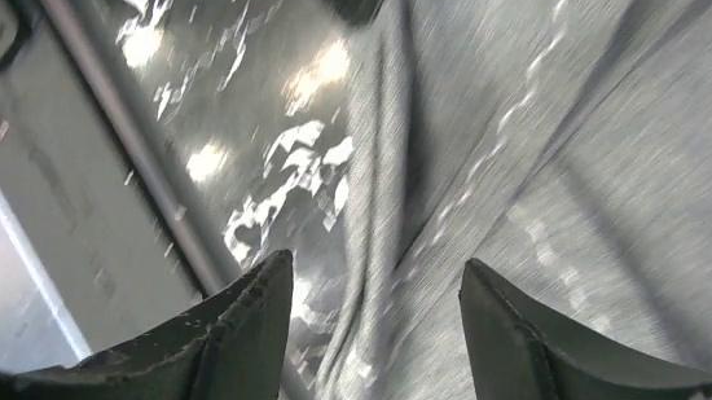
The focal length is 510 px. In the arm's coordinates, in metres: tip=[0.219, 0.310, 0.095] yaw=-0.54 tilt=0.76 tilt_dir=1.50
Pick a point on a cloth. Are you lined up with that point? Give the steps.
Cloth: at (568, 104)
Spot straight below the gripper: (448, 207)
Error right in the picture ≈ 0.049 m
Error up in the picture ≈ 0.045 m
Picture right, in the arm's axes = (cos(yaw), sin(yaw)) = (cos(-0.54), sin(-0.54)) = (0.858, -0.514)
Picture up, in the arm's axes = (-sin(yaw), cos(yaw)) = (0.514, 0.858)
Move = error right × picture right + error up × picture up = 0.049 × (0.858, -0.514) + 0.045 × (0.514, 0.858) = (0.065, 0.013) m
New position = tip + move = (0.219, 0.310) + (0.065, 0.013) = (0.284, 0.323) m
Distance to move = √(0.065² + 0.013²) = 0.066 m
Lined up (within 0.02 m)? 0.066 ≥ 0.02, so no
